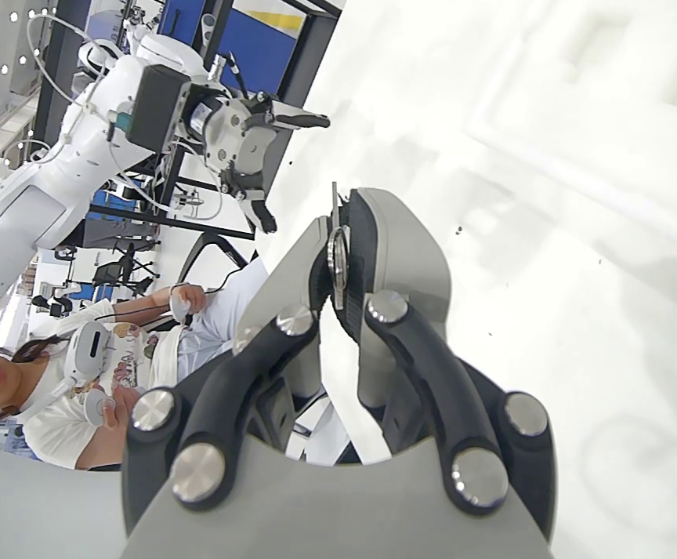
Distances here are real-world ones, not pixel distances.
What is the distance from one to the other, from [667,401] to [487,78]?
32.2 centimetres

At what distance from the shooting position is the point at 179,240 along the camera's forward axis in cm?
358.4

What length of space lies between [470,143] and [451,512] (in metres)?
0.382

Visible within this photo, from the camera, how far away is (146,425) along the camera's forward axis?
0.075 m

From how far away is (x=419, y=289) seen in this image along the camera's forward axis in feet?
0.313

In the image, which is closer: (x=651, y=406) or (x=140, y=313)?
(x=651, y=406)

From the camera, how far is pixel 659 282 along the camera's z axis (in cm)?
24.6

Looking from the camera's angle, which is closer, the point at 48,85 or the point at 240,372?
the point at 240,372

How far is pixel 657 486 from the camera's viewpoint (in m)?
0.244

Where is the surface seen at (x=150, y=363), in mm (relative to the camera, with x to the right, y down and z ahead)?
(-471, 204, 987)

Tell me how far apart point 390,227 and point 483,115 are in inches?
11.10

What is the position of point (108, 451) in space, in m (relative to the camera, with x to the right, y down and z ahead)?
(-0.497, 0.367, 0.873)

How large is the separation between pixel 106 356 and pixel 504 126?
1.011 m

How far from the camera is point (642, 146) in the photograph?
0.224 metres

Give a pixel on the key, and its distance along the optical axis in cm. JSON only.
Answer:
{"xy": [335, 253], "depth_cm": 11.3}

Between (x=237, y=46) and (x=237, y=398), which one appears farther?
(x=237, y=46)

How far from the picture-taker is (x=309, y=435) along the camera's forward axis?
104.8 centimetres

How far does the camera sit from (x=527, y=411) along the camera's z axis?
74 millimetres
